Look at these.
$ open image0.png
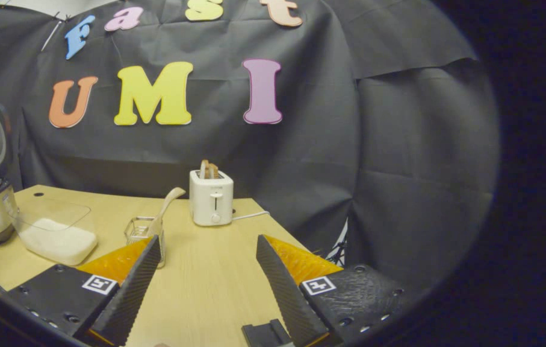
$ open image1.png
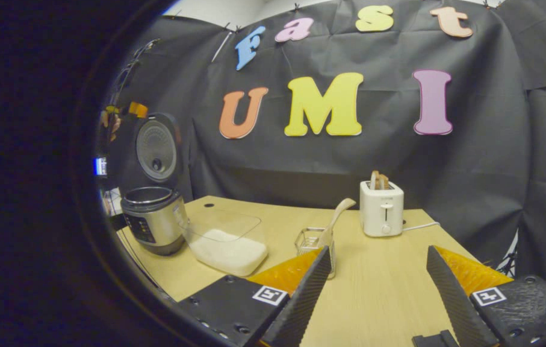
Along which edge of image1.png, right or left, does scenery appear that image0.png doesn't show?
left
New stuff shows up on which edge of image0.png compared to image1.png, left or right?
right
